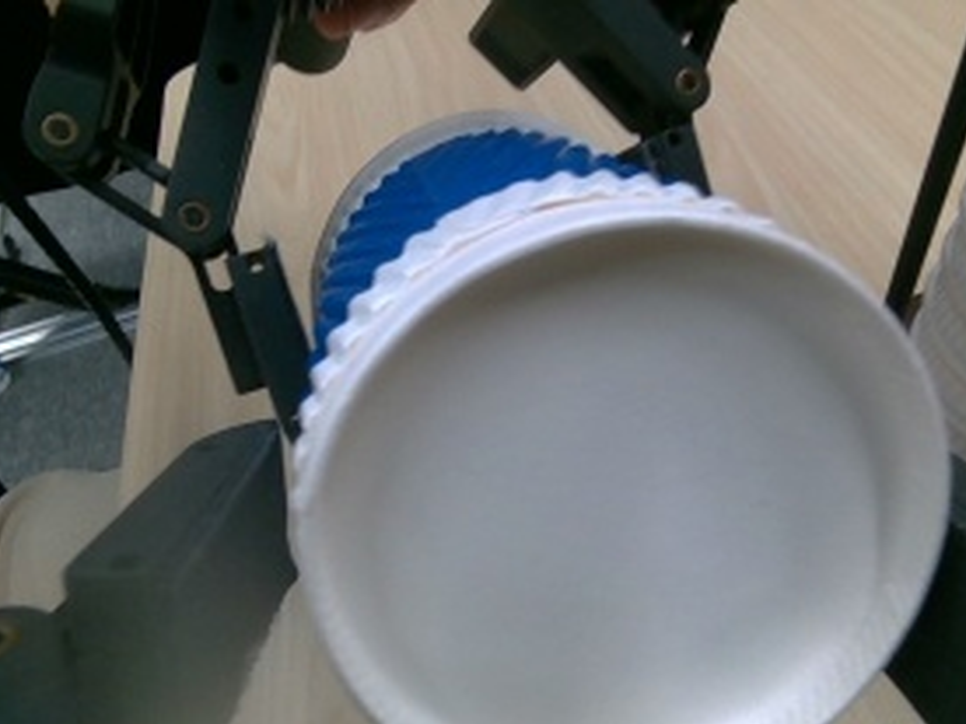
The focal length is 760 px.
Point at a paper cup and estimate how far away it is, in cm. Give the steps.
Pixel: (621, 459)
Edge pixels: (304, 410), (932, 567)
Size in the image = √((932 - 304)² + (567 - 410)²) = 647 px
Actual size ≈ 6.2 cm
Distance = focal length · actual size / size in the image = 760 · 6.2 / 647 = 7.3 cm
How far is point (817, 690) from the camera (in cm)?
7.7
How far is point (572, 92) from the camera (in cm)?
37.2
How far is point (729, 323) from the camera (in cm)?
6.8
